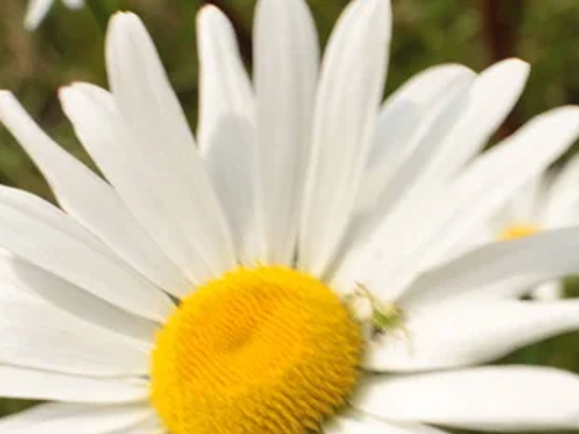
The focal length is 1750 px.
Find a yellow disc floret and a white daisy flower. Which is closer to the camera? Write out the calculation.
Yellow disc floret: at (254, 363), depth ≈ 13.1 cm
White daisy flower: at (554, 208), depth ≈ 22.0 cm
Depths: 13.1 < 22.0
Closer to the camera: yellow disc floret
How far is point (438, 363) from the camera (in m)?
0.124
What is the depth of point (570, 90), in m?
0.249
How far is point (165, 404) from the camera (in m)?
0.135
